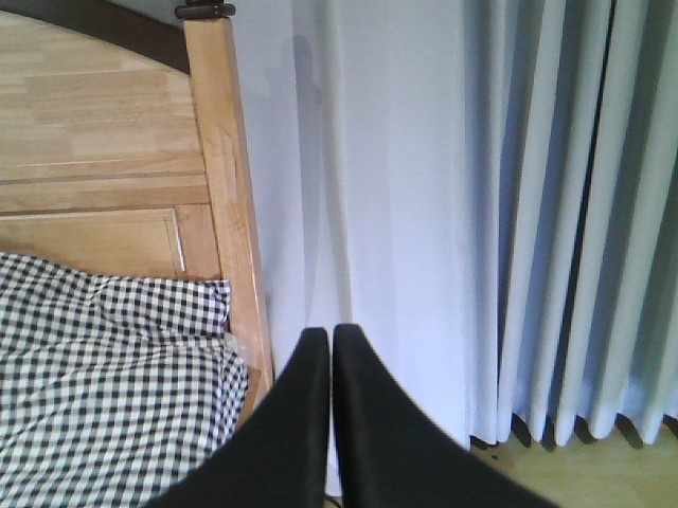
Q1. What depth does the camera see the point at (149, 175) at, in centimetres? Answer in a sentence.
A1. Measured from the camera, the point at (149, 175) is 87.2 cm away.

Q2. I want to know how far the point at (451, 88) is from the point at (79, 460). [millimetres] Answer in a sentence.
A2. The Euclidean distance from the point at (451, 88) to the point at (79, 460) measures 781 mm.

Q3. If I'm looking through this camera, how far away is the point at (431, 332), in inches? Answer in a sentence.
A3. The distance from the camera to the point at (431, 332) is 40.3 in.

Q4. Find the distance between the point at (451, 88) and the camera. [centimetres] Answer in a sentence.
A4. From the lens, the point at (451, 88) is about 90.4 cm away.

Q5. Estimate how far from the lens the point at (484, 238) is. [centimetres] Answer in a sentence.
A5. In this image, the depth of the point at (484, 238) is roughly 107.4 cm.

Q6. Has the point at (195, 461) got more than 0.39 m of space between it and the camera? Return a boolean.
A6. True

